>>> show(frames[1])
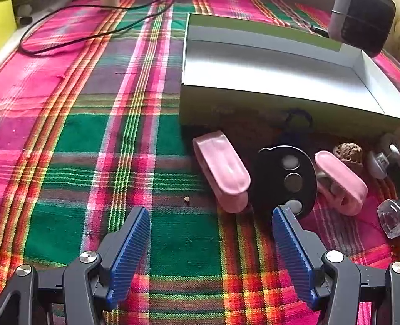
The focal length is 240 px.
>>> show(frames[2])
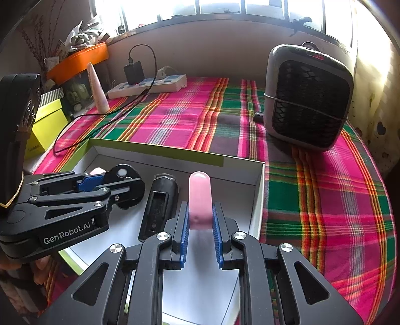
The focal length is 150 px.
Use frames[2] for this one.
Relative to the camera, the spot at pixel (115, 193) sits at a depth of 112 millimeters.
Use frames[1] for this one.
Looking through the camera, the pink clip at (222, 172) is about 124 millimeters away.
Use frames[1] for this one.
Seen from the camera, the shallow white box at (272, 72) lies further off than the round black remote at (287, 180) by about 101 millimeters.
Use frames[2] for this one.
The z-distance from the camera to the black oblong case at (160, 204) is 125 millimeters.
